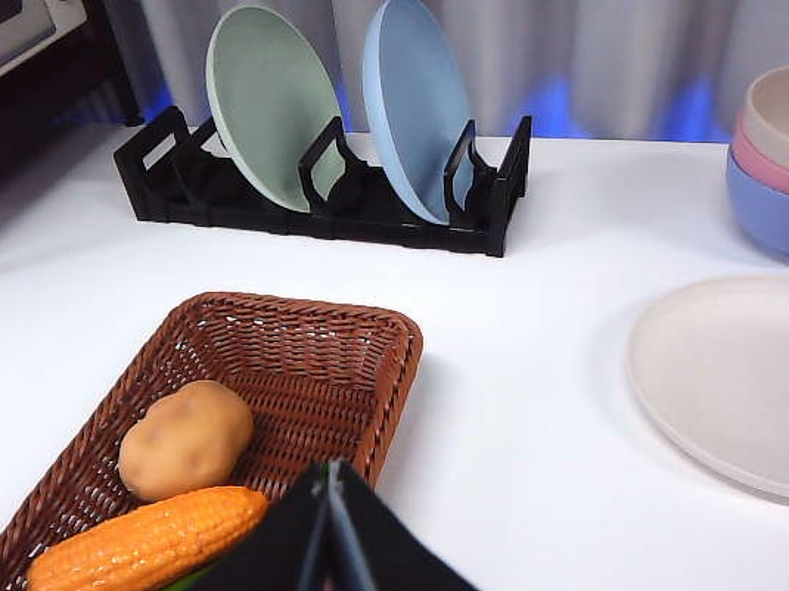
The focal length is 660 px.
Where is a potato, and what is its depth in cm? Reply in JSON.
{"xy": [188, 439], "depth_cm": 39.1}
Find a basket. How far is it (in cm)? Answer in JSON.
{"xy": [332, 326], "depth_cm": 46.9}
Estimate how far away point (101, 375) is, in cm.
54.6
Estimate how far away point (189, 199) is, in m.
0.68
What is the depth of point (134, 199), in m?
0.70
